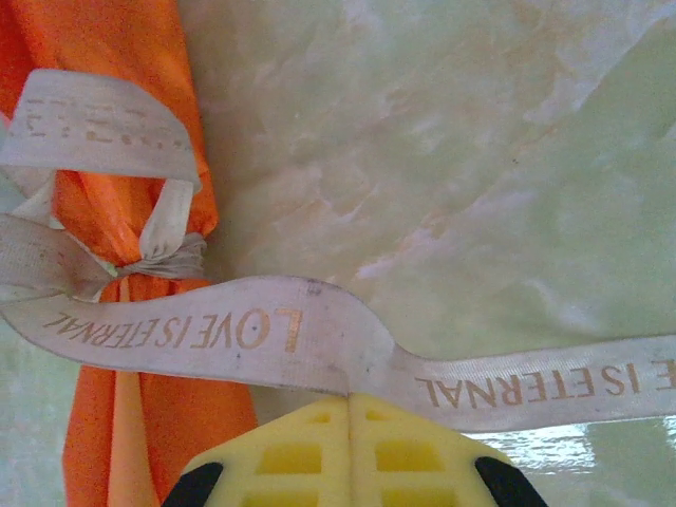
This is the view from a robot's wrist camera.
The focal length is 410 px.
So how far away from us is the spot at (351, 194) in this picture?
Maybe 16.8 centimetres.
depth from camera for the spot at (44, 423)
26.3 centimetres, roughly.
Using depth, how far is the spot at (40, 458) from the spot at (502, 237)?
Just about 31.7 centimetres.
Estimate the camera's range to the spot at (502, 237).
Its depth is about 14.8 centimetres.
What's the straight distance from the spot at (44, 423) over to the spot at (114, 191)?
I'd say 20.7 centimetres.
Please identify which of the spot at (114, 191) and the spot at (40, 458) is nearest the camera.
Going with the spot at (114, 191).
